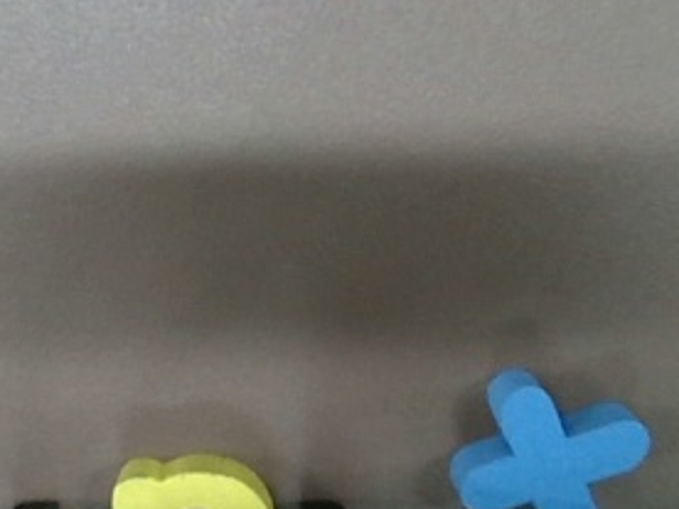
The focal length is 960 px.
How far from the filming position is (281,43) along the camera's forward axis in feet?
0.460

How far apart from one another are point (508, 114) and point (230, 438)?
6.7 cm

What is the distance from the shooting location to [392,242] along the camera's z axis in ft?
0.490

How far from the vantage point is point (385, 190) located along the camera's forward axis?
0.483 feet

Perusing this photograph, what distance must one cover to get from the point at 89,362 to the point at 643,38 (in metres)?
0.098

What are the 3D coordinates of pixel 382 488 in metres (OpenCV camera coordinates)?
(0.006, 0.037, 0.158)

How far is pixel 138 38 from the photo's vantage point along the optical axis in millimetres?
137

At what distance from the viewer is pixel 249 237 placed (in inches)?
5.76

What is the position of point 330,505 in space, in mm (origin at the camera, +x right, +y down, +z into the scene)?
(-2, 40, 157)

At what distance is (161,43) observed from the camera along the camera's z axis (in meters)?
0.138

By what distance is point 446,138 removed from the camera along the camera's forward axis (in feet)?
0.480

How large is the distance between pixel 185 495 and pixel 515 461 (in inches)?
2.00

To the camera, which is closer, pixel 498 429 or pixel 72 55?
pixel 72 55

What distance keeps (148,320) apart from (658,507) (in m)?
0.088

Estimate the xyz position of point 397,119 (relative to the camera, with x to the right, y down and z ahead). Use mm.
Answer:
(8, -21, 145)

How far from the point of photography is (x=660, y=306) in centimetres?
15.6

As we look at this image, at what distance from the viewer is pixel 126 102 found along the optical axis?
0.139 metres

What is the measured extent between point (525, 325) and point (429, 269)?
1.8cm
